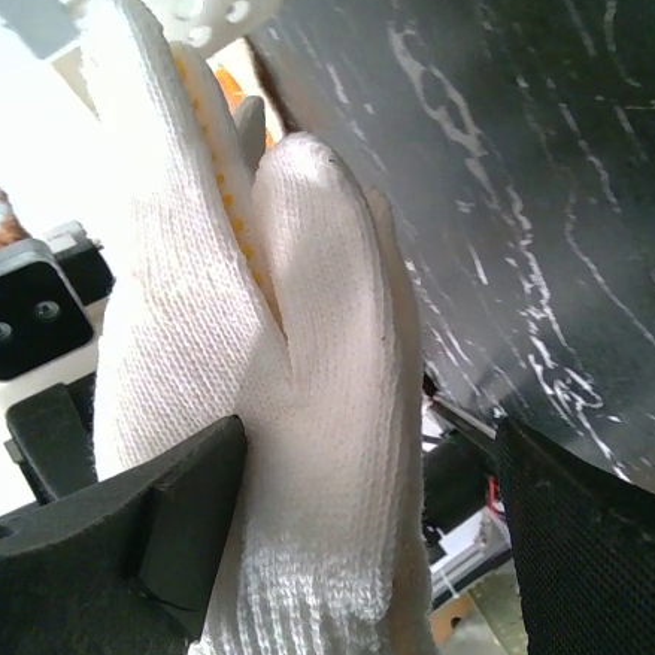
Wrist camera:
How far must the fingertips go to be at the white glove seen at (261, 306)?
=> Approximately 4.1 cm
